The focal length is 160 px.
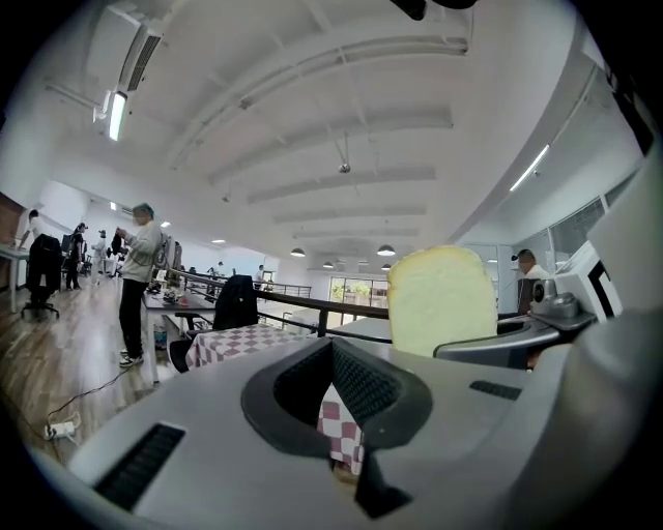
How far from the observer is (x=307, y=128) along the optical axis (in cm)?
206.7

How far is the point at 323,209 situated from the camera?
180.63 inches

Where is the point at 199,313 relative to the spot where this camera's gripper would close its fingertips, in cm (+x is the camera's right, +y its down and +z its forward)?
(-123.1, 42.3, 106.7)

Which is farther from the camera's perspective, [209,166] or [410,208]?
[410,208]

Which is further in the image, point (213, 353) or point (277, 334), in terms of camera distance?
point (277, 334)

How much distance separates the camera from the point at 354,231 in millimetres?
5361

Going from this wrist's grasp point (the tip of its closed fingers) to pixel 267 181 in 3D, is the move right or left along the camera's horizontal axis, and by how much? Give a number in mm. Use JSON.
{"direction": "left", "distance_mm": 1571}

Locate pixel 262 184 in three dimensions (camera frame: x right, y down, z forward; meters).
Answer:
(-1.752, -2.031, 3.641)

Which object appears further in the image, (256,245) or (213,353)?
(256,245)

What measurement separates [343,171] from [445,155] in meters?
2.050

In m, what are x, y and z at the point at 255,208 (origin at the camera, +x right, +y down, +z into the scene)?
(-2.470, -1.793, 4.743)

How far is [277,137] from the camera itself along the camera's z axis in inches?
86.10

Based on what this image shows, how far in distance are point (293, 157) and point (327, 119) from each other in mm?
1130

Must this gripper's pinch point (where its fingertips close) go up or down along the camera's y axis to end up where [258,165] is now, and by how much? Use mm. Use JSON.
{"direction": "up", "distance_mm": 2177}

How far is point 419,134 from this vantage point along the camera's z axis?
1.903 meters

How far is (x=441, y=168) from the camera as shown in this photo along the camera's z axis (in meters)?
2.476

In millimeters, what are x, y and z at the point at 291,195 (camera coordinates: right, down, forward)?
(-1009, -1781, 3865)

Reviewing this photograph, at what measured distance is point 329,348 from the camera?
0.312 feet

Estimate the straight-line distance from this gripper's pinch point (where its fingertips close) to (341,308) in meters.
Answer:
1.032

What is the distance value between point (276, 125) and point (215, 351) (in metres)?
2.999

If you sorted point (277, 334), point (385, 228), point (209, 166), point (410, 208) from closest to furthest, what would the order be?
point (277, 334), point (209, 166), point (410, 208), point (385, 228)

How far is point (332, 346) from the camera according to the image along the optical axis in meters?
0.096

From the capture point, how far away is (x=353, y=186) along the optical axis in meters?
3.416

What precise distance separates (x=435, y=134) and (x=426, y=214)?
2.563 meters

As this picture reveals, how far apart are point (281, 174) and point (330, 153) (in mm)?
1328

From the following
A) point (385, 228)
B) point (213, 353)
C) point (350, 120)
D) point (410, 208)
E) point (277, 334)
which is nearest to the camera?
point (213, 353)

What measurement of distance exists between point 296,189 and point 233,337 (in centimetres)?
379.4
